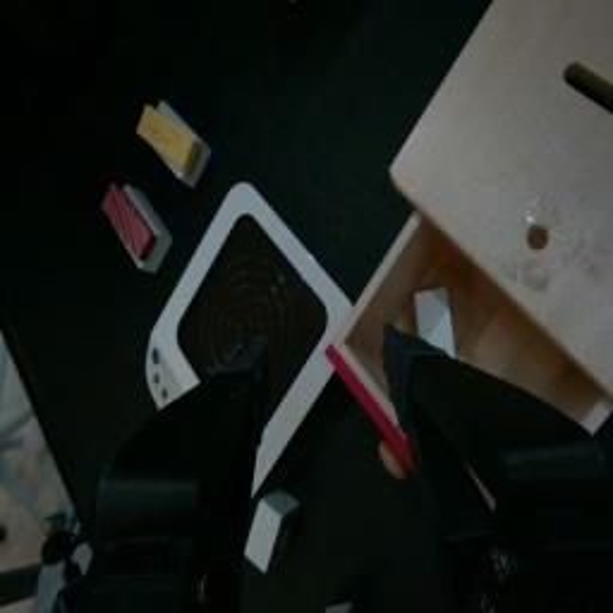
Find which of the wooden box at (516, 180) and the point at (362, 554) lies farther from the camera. point at (362, 554)
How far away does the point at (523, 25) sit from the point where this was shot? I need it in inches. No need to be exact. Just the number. 7
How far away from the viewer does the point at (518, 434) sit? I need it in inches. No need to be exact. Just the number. 3
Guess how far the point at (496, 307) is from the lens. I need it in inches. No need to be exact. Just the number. 10
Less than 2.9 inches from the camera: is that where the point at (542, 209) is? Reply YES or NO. NO.
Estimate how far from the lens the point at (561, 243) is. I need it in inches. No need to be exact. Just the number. 6
